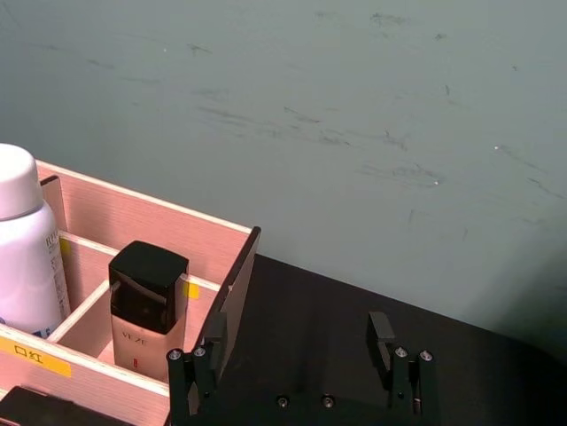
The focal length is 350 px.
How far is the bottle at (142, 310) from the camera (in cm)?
20.3
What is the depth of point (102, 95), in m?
0.41
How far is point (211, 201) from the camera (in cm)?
44.6
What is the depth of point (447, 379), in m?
0.35
